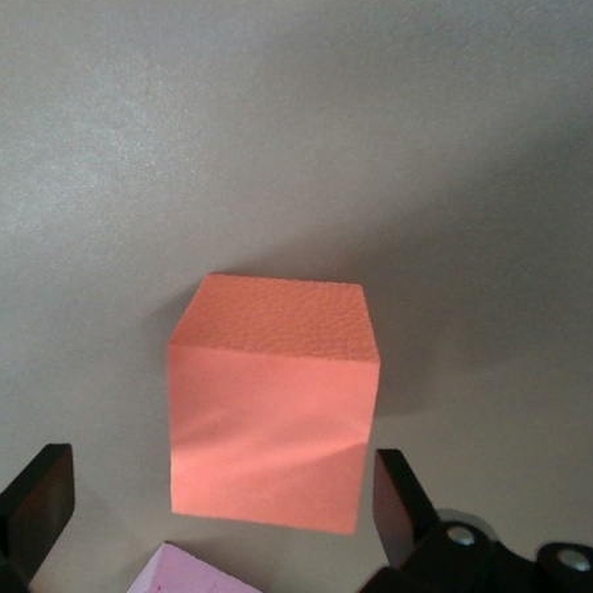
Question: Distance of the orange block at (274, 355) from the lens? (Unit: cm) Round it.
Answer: 14cm.

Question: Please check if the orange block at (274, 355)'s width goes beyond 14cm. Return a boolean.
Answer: False

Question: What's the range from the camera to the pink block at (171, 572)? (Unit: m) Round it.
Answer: 0.24m.

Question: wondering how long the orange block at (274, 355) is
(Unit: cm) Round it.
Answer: 8cm.

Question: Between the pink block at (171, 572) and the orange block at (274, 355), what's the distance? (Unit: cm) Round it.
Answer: 16cm.

